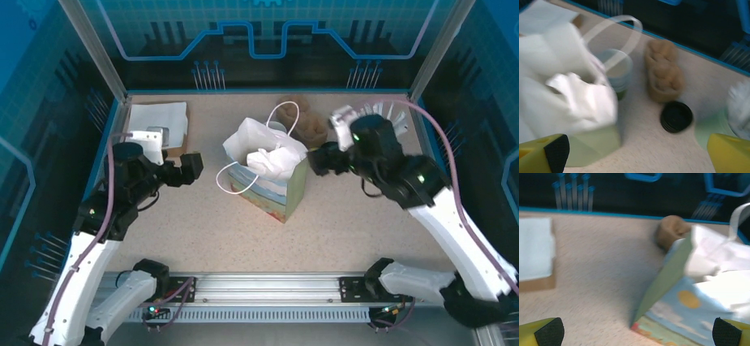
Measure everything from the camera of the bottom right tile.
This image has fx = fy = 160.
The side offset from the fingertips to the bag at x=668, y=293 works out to 4.2cm right.
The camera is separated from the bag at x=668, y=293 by 22.1cm.
